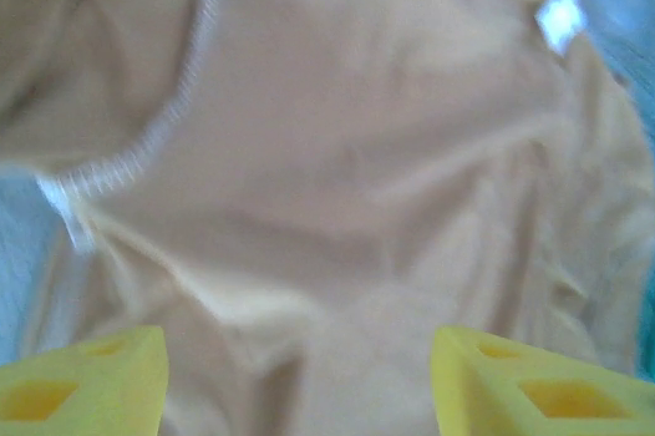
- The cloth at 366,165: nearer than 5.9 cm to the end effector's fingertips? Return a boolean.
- False
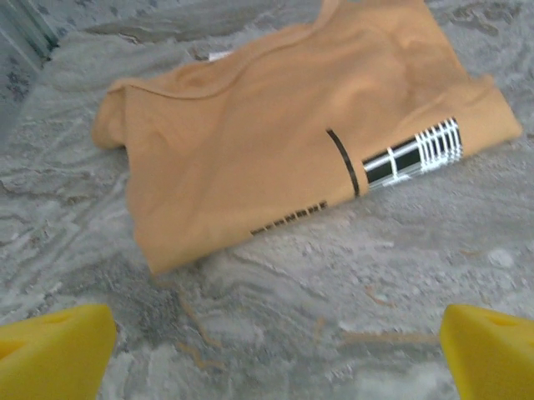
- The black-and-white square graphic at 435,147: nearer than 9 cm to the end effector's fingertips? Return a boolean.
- False
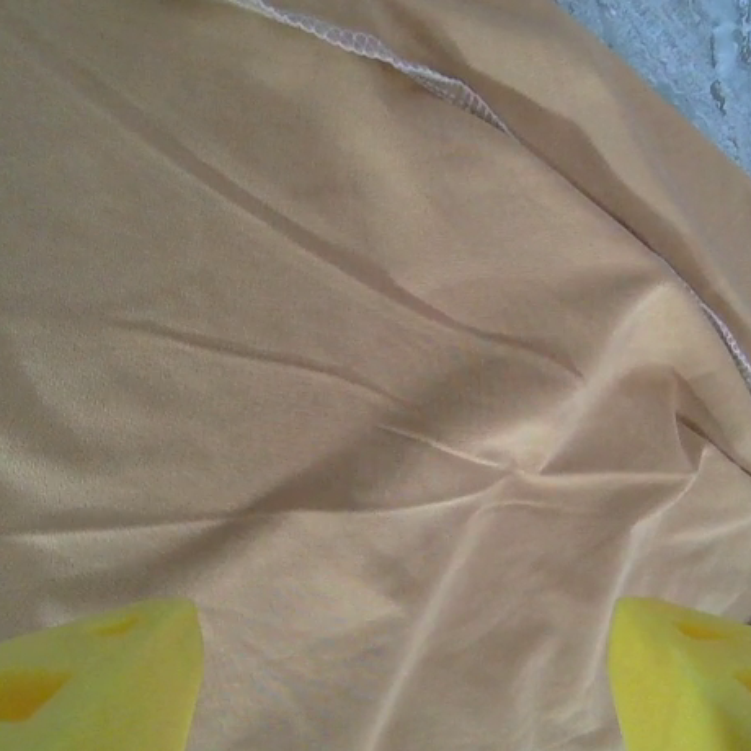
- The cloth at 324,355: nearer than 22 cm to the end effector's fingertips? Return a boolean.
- True
